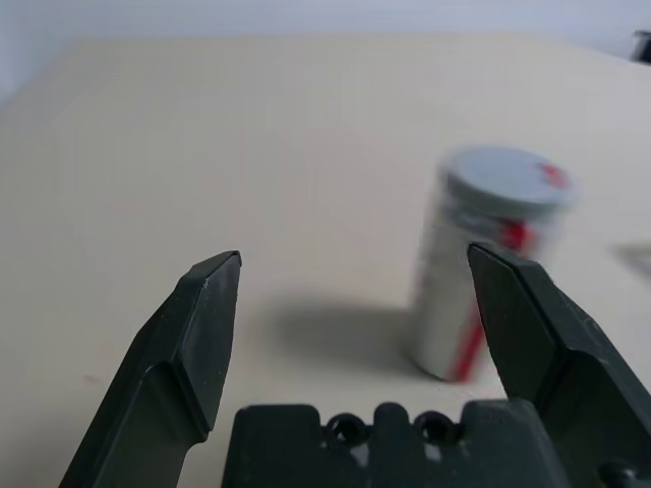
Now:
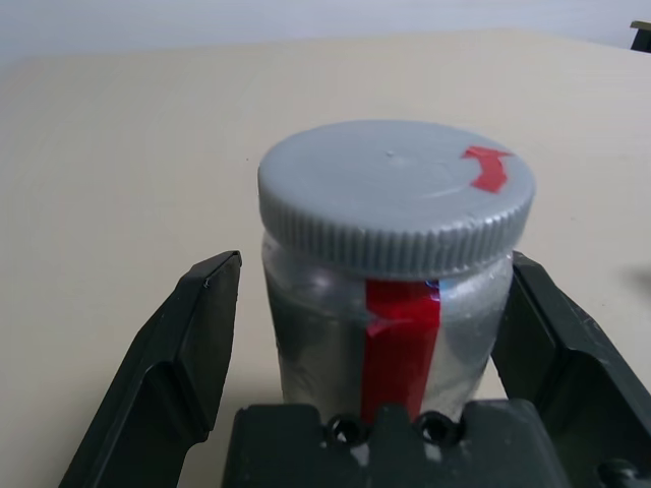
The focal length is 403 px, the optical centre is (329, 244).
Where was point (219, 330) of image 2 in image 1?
on the gripper
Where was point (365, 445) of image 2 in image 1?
on the gripper
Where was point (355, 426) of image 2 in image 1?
on the gripper
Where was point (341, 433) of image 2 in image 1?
on the gripper
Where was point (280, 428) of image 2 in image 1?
on the gripper
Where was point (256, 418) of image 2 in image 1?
on the gripper
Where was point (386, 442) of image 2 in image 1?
on the gripper
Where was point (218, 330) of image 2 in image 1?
on the gripper
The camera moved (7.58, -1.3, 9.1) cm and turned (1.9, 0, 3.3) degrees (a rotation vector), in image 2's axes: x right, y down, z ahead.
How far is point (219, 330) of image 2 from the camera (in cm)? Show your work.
Match in image 1: it moves with the camera, so can't triangulate
Depth by eye ≈ 10.3 cm
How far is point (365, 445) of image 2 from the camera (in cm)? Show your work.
Match in image 1: it moves with the camera, so can't triangulate
Depth by eye ≈ 5.8 cm
